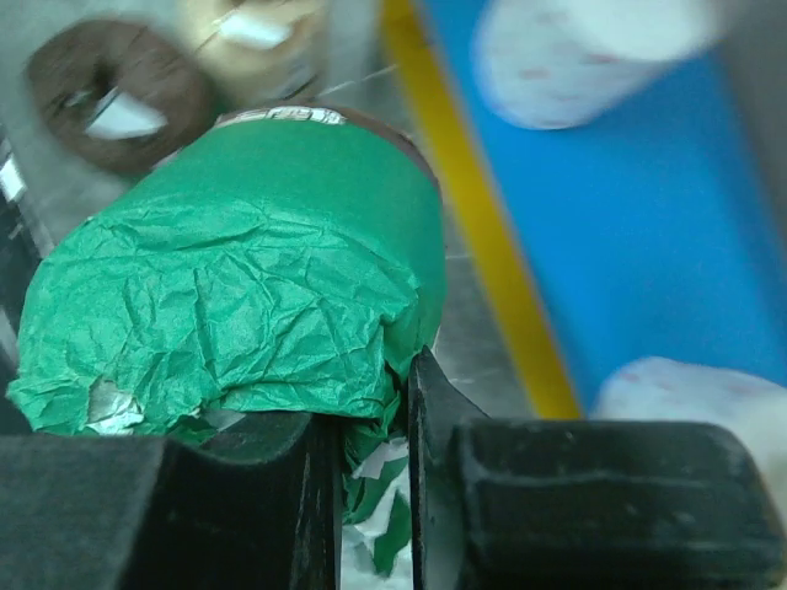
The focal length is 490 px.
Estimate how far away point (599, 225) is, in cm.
36.2
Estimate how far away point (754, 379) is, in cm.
28.6
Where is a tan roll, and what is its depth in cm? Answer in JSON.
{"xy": [261, 48], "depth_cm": 35.2}
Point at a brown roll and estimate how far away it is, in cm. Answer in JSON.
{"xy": [100, 55], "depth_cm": 33.2}
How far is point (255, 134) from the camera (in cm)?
13.2
